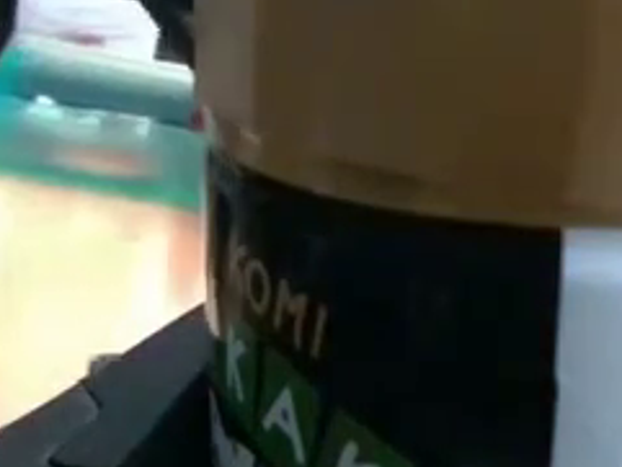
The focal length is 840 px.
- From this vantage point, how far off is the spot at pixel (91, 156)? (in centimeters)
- 64.4 centimeters
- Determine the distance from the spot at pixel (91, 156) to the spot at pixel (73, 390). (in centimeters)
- 58.9 centimeters
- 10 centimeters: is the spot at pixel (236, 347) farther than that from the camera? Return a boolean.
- False
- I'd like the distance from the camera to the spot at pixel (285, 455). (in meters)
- 0.067 meters
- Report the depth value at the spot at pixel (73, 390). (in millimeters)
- 76 millimeters
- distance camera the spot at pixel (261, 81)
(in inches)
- 2.4 inches
